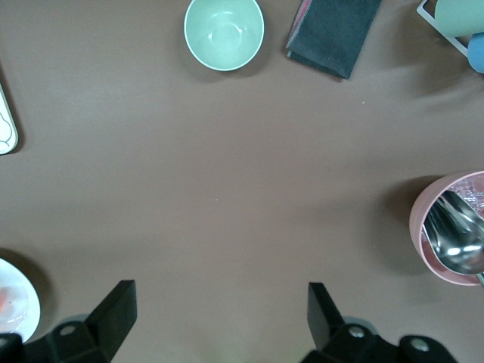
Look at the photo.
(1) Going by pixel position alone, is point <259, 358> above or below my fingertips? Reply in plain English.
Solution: Point <259, 358> appears below the fingertips in the image.
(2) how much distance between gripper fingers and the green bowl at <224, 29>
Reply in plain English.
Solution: It measures 44 cm.
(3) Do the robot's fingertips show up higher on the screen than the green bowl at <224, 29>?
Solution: No.
